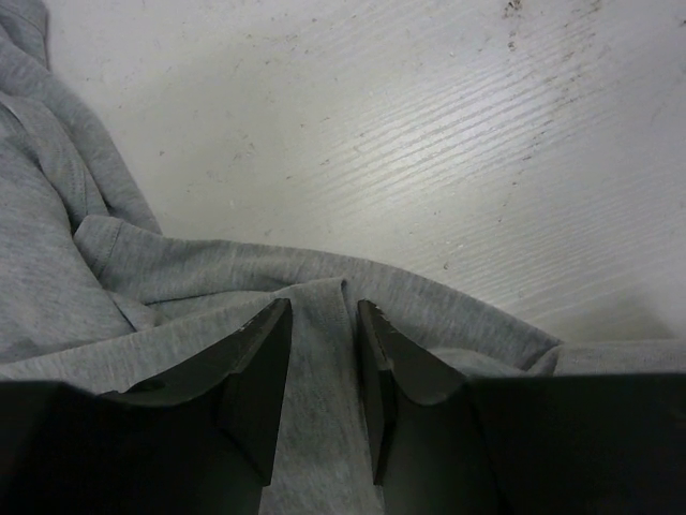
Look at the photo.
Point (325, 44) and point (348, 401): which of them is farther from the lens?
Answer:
Point (325, 44) is deeper.
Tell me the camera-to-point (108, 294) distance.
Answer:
It's roughly 16.1 centimetres from the lens.
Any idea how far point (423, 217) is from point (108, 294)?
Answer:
My estimate is 13.2 centimetres.
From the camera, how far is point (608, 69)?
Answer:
Close to 17.3 centimetres.
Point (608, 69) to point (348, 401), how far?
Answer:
I get 17.3 centimetres.
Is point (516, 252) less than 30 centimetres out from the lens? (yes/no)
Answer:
yes
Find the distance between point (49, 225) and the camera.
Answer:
Roughly 15.7 centimetres.
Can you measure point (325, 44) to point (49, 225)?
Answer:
~13.7 centimetres
